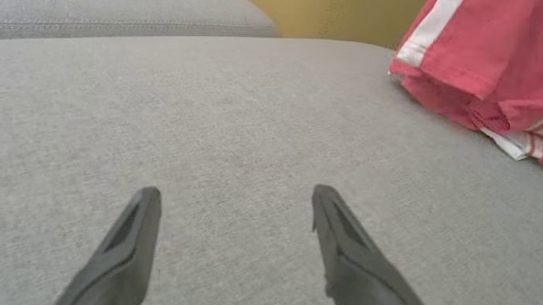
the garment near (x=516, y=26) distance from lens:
12.7 in
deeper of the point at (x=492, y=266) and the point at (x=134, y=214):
The point at (x=492, y=266)
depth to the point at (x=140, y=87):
10.1 in
